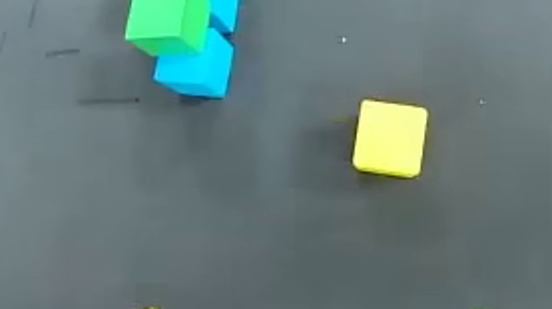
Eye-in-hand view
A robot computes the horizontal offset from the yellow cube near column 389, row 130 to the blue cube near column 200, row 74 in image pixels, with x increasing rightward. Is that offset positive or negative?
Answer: negative
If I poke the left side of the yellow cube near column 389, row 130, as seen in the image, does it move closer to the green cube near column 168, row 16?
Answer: no
